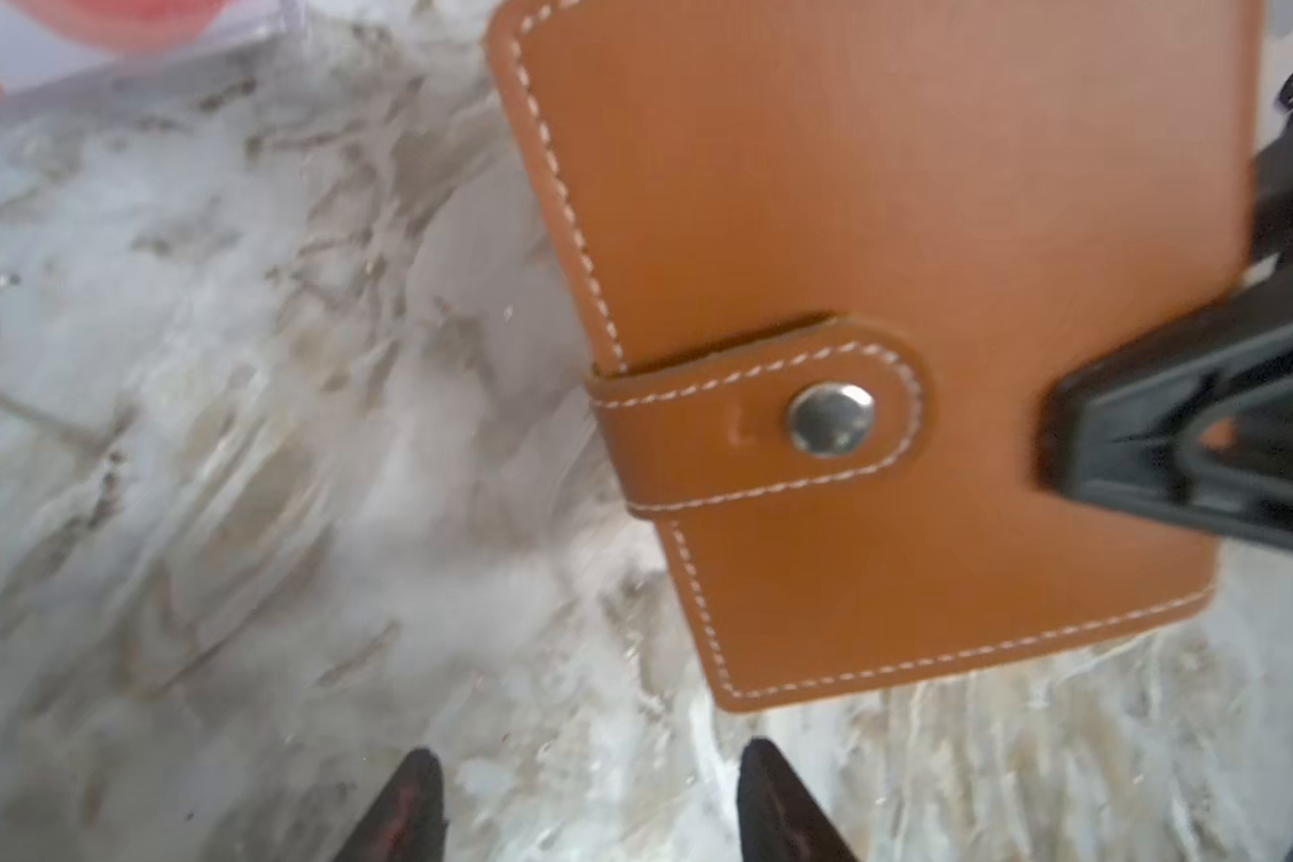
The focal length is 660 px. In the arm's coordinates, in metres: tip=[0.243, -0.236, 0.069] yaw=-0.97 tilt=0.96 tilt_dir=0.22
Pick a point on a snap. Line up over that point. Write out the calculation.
Snap: at (833, 419)
Where the gripper would land: (460, 769)
Gap right in the picture ≈ 0.012 m
Gap up in the picture ≈ 0.041 m
Picture right, in the arm's axes = (cos(yaw), sin(yaw)) = (cos(-0.97), sin(-0.97)) = (0.565, -0.825)
Picture up, in the arm's axes = (-sin(yaw), cos(yaw)) = (0.825, 0.565)
Move = gap right × picture right + gap up × picture up = 0.012 × (0.565, -0.825) + 0.041 × (0.825, 0.565) = (0.041, 0.013) m
Target = tip + move = (0.243, -0.236) + (0.041, 0.013) = (0.284, -0.223) m
Distance to move = √(0.041² + 0.013²) = 0.043 m
Lined up before the move (within 0.02 m)? 0.043 ≥ 0.02, so no
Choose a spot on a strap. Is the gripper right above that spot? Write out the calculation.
Strap: at (678, 424)
Where the gripper would land: (460, 769)
Gap right in the picture ≈ -0.002 m
Gap up in the picture ≈ 0.043 m
Picture right, in the arm's axes = (cos(yaw), sin(yaw)) = (cos(-0.97), sin(-0.97)) = (0.565, -0.825)
Picture up, in the arm's axes = (-sin(yaw), cos(yaw)) = (0.825, 0.565)
Move = gap right × picture right + gap up × picture up = -0.002 × (0.565, -0.825) + 0.043 × (0.825, 0.565) = (0.034, 0.026) m
Target = tip + move = (0.243, -0.236) + (0.034, 0.026) = (0.277, -0.210) m
Distance to move = √(0.034² + 0.026²) = 0.043 m
Lined up (within 0.02 m)? 0.043 ≥ 0.02, so no
